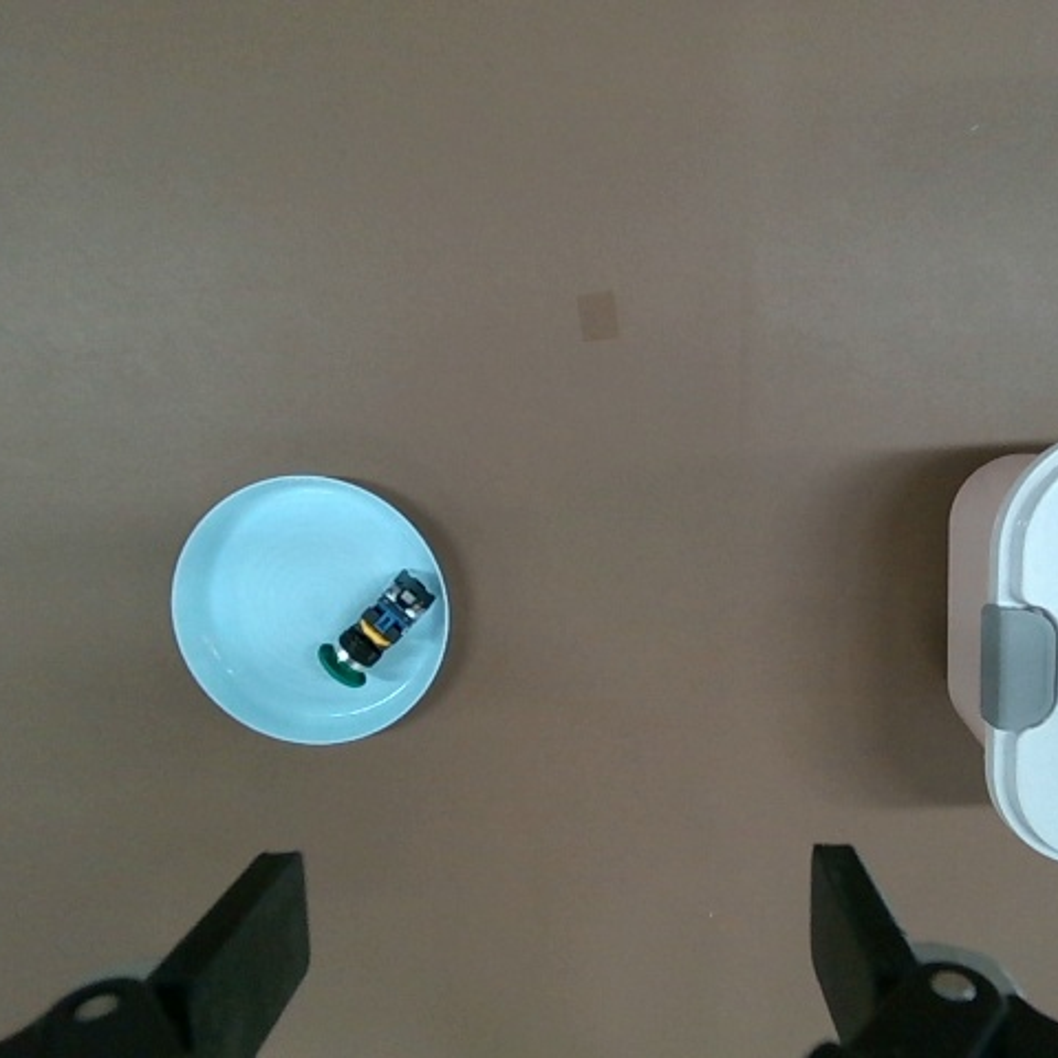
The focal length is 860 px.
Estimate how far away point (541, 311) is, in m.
0.557
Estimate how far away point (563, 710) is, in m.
0.602
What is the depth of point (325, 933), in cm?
63.0
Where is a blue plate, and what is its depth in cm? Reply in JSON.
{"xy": [285, 563], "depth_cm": 58.1}
